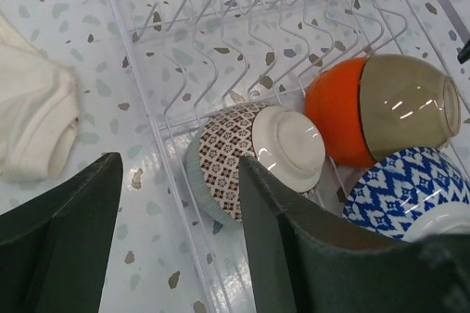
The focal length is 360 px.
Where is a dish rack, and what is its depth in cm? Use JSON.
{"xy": [240, 26], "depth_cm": 42.7}
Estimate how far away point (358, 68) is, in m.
0.33
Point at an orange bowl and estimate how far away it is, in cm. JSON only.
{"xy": [333, 94], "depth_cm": 34.1}
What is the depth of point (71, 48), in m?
0.38
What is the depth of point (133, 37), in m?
0.40
